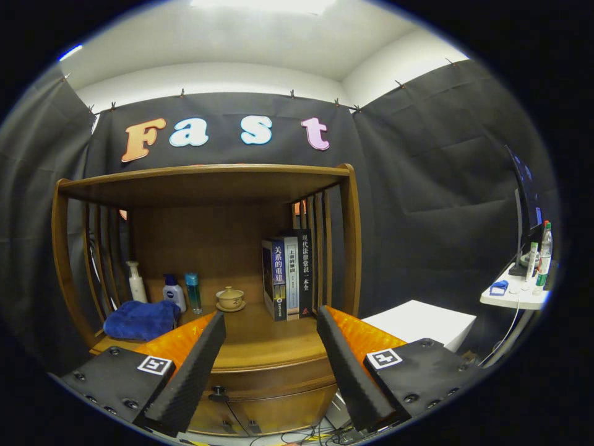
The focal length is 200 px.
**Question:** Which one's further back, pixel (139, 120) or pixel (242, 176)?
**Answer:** pixel (139, 120)

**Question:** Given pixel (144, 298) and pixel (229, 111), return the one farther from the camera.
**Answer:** pixel (229, 111)

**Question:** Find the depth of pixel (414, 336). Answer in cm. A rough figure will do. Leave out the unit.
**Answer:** 48

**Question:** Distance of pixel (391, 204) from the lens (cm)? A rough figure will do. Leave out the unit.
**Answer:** 125

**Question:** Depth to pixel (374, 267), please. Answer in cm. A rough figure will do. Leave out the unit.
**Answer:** 137

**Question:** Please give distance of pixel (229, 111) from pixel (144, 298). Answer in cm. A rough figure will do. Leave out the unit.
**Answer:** 132

